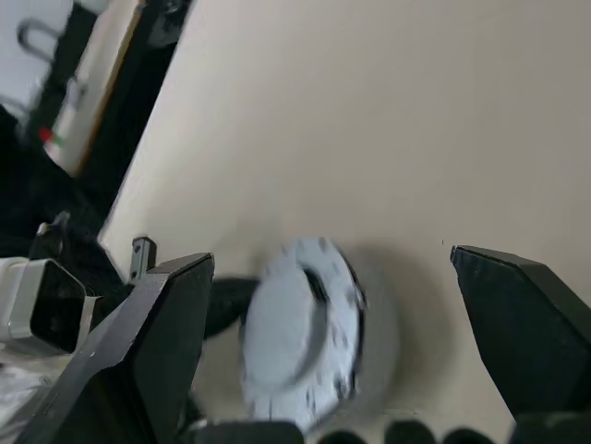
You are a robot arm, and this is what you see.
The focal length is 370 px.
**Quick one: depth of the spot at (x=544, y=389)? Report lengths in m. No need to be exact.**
Roughly 0.07 m

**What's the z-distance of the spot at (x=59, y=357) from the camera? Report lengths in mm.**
Roughly 178 mm

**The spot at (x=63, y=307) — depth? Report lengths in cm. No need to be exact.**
Roughly 18 cm

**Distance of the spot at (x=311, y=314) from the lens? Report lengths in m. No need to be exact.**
Roughly 0.16 m

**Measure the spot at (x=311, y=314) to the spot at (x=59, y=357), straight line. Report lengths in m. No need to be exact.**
Roughly 0.13 m

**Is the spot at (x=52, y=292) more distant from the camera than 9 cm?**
Yes

